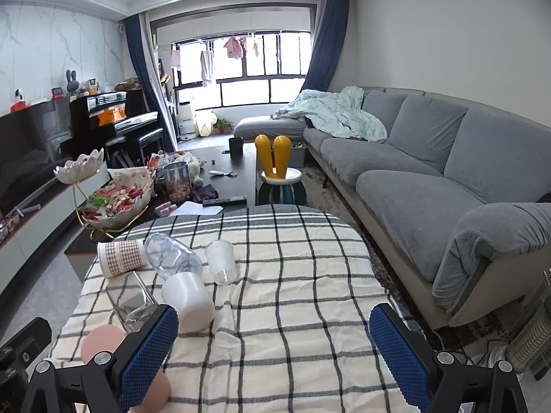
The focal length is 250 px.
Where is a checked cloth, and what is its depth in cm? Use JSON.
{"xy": [286, 390], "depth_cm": 24.9}
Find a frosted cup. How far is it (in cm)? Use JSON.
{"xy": [220, 252], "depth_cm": 40.7}
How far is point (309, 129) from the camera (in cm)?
214.3
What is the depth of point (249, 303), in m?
0.371
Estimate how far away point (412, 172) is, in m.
1.198
